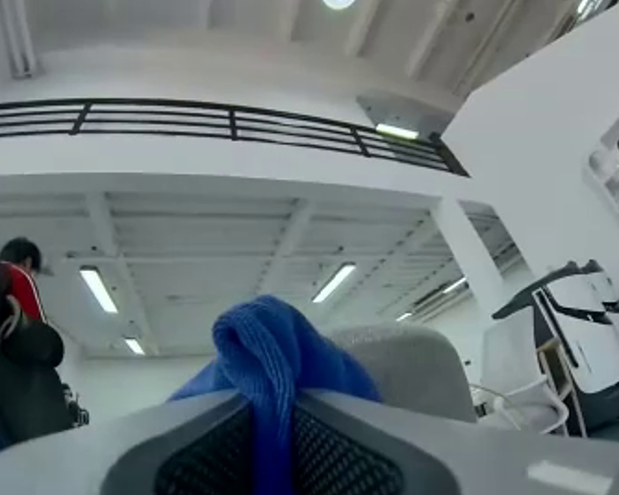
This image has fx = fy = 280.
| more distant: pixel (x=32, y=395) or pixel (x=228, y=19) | pixel (x=228, y=19) |
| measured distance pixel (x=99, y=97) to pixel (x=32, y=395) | 319 cm |
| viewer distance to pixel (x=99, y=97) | 234 cm |
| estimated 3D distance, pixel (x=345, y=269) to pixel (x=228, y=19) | 457 cm |
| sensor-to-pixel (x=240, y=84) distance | 344 cm |
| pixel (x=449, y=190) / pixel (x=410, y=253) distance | 124 cm |
